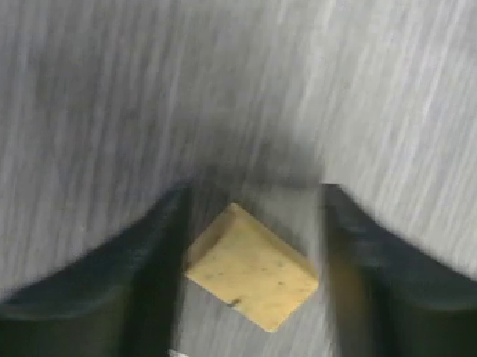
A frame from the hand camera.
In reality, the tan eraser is 22 mm wide.
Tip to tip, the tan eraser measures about 34 mm.
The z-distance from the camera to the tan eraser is 142 mm.
